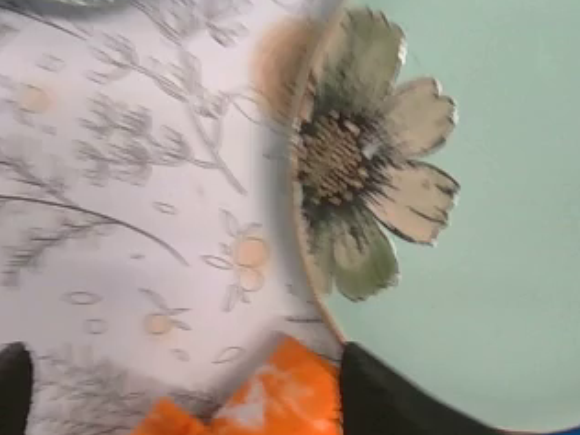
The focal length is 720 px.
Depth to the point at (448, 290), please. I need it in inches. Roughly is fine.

It's 11 in away.

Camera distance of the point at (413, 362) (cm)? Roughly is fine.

Somewhere near 28 cm.

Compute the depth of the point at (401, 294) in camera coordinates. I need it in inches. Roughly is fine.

It's roughly 11 in from the lens.

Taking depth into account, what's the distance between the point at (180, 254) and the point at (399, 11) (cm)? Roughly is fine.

I get 11 cm.

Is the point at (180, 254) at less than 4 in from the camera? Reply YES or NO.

NO

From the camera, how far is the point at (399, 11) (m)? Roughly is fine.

0.26 m from the camera.

